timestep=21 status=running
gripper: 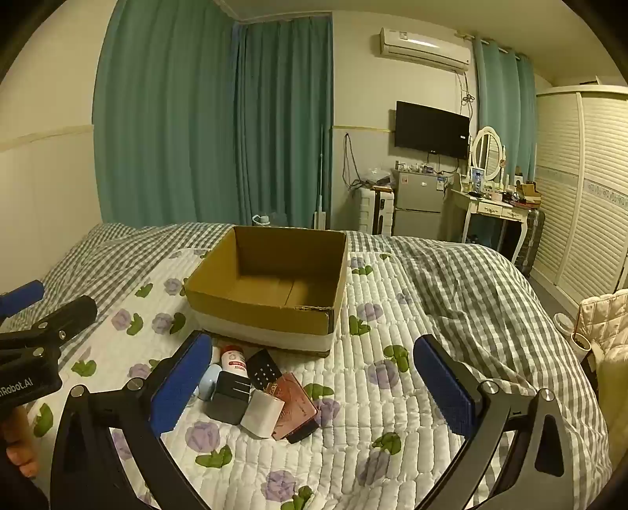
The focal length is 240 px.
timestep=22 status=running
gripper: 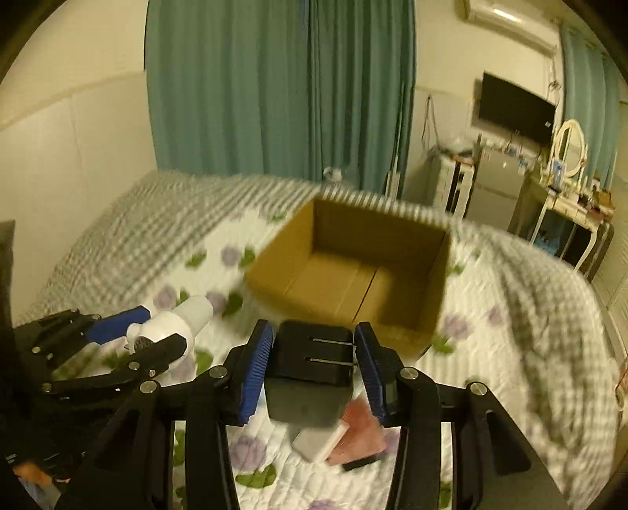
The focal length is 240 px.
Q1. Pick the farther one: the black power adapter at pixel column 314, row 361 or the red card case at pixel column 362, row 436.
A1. the red card case

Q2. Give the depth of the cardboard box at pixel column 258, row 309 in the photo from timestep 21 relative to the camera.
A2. approx. 0.30 m

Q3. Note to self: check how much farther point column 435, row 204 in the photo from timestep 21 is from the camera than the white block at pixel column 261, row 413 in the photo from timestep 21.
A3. approx. 1.51 m

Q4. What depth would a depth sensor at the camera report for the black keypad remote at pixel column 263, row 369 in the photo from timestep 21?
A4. approx. 0.32 m

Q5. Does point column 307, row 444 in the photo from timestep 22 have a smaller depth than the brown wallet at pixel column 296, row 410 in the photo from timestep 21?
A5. yes

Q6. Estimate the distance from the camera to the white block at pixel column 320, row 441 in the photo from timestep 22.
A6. approx. 0.20 m

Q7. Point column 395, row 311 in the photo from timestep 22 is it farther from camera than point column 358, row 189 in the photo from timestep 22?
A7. no

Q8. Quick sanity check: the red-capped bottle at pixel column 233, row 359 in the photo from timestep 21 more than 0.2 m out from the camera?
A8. yes

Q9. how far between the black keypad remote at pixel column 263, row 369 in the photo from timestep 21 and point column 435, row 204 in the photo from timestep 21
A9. approx. 1.89 m

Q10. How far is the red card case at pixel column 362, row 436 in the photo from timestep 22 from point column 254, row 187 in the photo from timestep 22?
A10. approx. 0.59 m

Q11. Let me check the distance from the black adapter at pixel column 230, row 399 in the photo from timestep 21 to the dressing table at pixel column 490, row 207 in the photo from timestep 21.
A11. approx. 2.16 m

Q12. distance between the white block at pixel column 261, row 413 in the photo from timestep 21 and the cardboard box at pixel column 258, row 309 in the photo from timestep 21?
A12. approx. 0.13 m

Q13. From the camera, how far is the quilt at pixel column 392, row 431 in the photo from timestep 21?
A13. approx. 0.21 m

